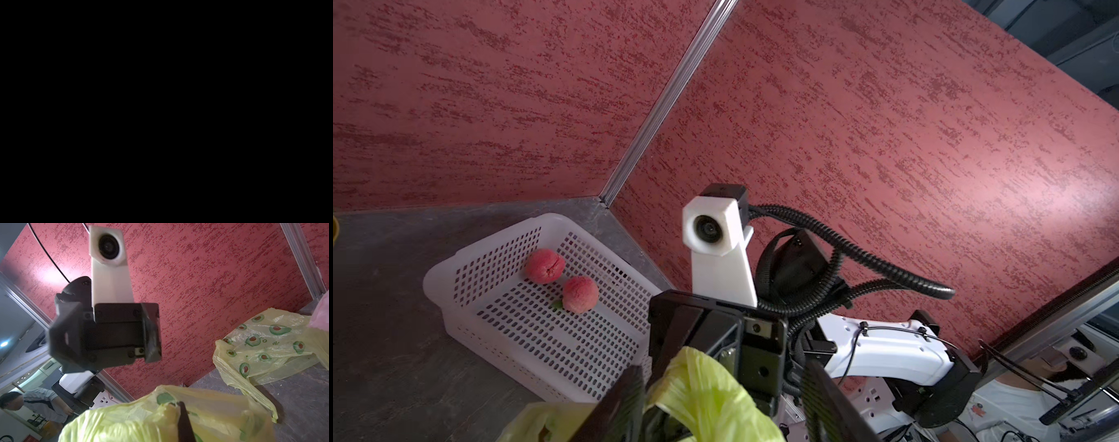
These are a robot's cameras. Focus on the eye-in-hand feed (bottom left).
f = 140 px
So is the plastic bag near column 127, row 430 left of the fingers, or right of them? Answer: left
